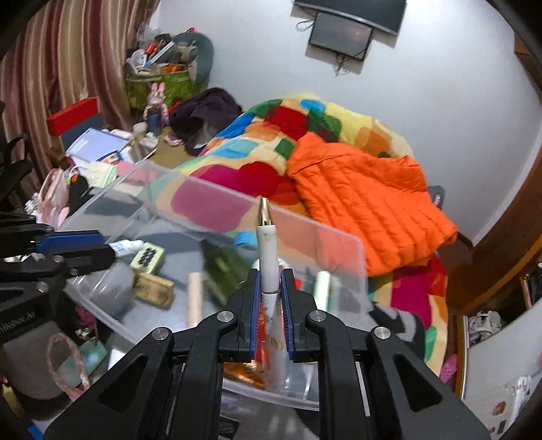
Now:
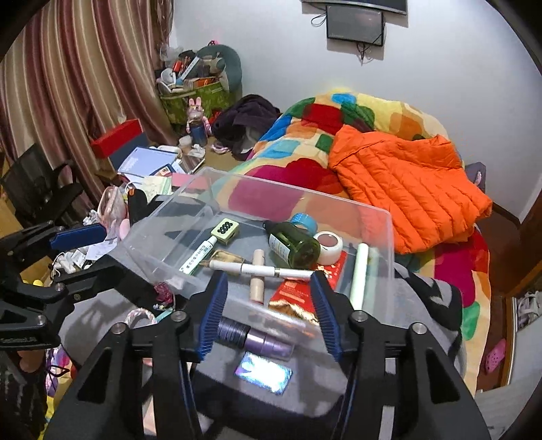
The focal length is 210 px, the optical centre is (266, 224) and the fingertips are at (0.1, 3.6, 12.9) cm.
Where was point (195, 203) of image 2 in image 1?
[131, 202]
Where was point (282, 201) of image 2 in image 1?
[229, 209]
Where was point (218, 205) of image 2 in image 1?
[156, 208]
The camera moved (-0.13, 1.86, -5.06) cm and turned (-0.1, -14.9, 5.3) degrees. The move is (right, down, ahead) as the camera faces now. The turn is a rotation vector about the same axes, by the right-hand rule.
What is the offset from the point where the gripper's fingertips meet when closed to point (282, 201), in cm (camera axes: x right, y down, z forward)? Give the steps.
In image 1: (229, 209)
Lens distortion: small
Without the rotation = (229, 209) rotated by (0.1, 14.9, -5.3) degrees = (283, 210)
Shift in y = 210 - 201 = 9 px, too small to triangulate
Depth: about 26.7 cm
Right of the camera = (x - centre x) * depth / focal length = (282 - 266) * 26.7 / 210 = 2.0 cm
Down from the camera = (y - centre y) * depth / focal length = (201 - 224) * 26.7 / 210 = -2.9 cm
Offset = (right, down, depth) - fingertips = (2.0, -2.9, 26.7) - (0.1, 3.6, 12.9) = (1.9, -6.5, 13.8) cm
Would closing now pinch that exact spot? no
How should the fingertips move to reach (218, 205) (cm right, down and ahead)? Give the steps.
In image 1: (156, 208)
Lens distortion: large, but it has little effect on this depth
Without the rotation = (156, 208) rotated by (0.1, 14.9, -5.3) degrees = (218, 216)
Shift in y = 216 - 205 = 11 px
Pixels from centre = 216 - 224 = -8 px
Depth = (focal length * move down - pixels from centre * move ahead) / shift = (210 * 1.86 - (-8) * (-5.06)) / 11 = (390.6 - 40.48) / 11 = 350.12 / 11 = 31.8 cm
Right of the camera: about -7.4 cm
Down from the camera: about -3.0 cm
Offset = (right, down, depth) - fingertips = (-7.4, -3.0, 31.8) - (0.1, 3.6, 12.9) = (-7.5, -6.6, 18.9) cm
Would closing now pinch that exact spot? no
